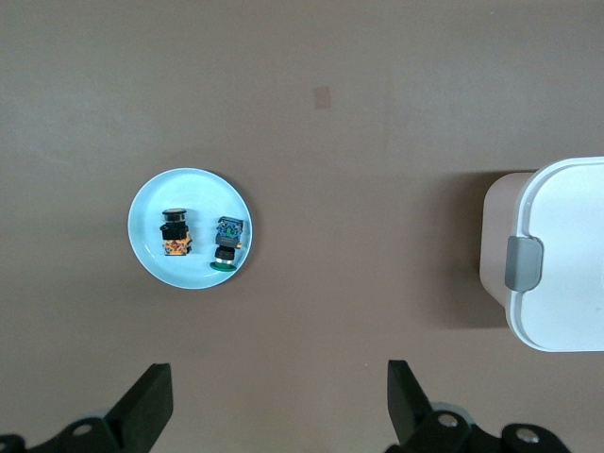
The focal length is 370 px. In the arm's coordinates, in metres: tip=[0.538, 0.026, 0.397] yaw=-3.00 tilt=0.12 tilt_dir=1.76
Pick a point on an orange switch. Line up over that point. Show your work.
Orange switch: at (174, 233)
Where the gripper would land: (296, 215)
Error right in the picture ≈ -0.179 m
Error up in the picture ≈ -0.018 m
Picture right, in the arm's axes = (cos(yaw), sin(yaw)) = (cos(-3.00), sin(-3.00)) = (-0.990, -0.141)
Picture up, in the arm's axes = (-sin(yaw), cos(yaw)) = (0.141, -0.990)
Move = error right · picture right + error up · picture up = -0.179 · (-0.990, -0.141) + (-0.018) · (0.141, -0.990) = (0.175, 0.043) m
Goal = tip + move = (0.538, 0.026) + (0.175, 0.043) = (0.713, 0.069) m
Length of the move = √(0.175² + 0.043²) = 0.180 m
Lined up before the move (within 0.02 m)? 0.180 ≥ 0.02, so no
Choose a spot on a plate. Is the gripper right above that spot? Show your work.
Plate: at (190, 188)
Where the gripper would land: (296, 215)
Error right in the picture ≈ -0.160 m
Error up in the picture ≈ 0.045 m
Picture right, in the arm's axes = (cos(yaw), sin(yaw)) = (cos(-3.00), sin(-3.00)) = (-0.990, -0.141)
Picture up, in the arm's axes = (-sin(yaw), cos(yaw)) = (0.141, -0.990)
Move = error right · picture right + error up · picture up = -0.160 · (-0.990, -0.141) + 0.045 · (0.141, -0.990) = (0.165, -0.022) m
Goal = tip + move = (0.538, 0.026) + (0.165, -0.022) = (0.703, 0.004) m
Length of the move = √(0.165² + (-0.022)²) = 0.166 m
Lined up (within 0.02 m)? 0.166 ≥ 0.02, so no
